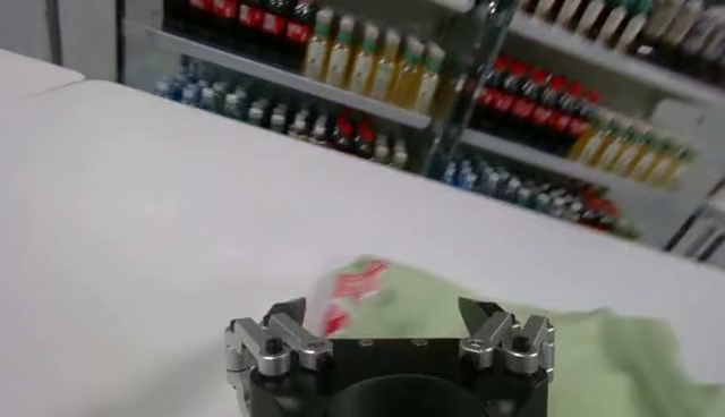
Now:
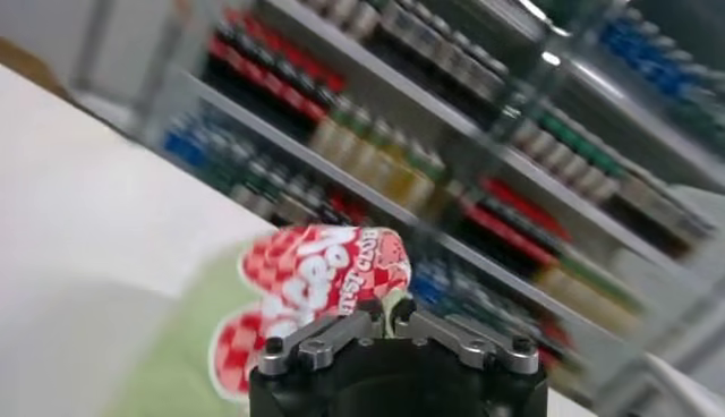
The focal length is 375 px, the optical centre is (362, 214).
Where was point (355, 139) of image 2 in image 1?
[346, 52]
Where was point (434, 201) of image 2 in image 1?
[442, 96]
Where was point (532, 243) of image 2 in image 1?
[561, 115]
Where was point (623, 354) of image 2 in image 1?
[679, 208]
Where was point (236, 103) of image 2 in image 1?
[212, 46]
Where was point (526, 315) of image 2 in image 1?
[567, 194]
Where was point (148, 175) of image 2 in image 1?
[125, 107]
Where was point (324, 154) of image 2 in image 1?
[319, 77]
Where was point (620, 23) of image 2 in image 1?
out of view
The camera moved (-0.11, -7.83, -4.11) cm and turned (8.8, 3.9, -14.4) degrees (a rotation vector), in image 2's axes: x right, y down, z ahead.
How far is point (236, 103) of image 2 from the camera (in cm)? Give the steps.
Match in image 1: (212, 46)
Lens distortion: small
Corrected for the turn = (212, 46) rotated by (-8.8, -3.9, 14.4) degrees = (230, 74)
Disparity in y = 74 - 103 = -29 px
Pixels from centre = 74 - 214 = -140 px
Depth = (focal length · move down - pixels from centre · move ahead) / disparity = (375 · (-7.83) - (-140) · (-4.11)) / (-29) = (-2936.25 - 575.4) / (-29) = -3511.65 / (-29) = 121.1 cm
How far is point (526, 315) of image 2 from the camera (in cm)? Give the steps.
Match in image 1: (567, 194)
Lens distortion: small
Corrected for the turn = (567, 194) rotated by (-8.8, -3.9, 14.4) degrees = (529, 298)
Disparity in y = 298 - 315 = -17 px
Pixels from centre = 298 - 214 = 84 px
Depth = (focal length · move down - pixels from centre · move ahead) / disparity = (375 · (-7.83) - 84 · (-4.11)) / (-17) = (-2936.25 - (-345.24)) / (-17) = -2591.01 / (-17) = 152.4 cm
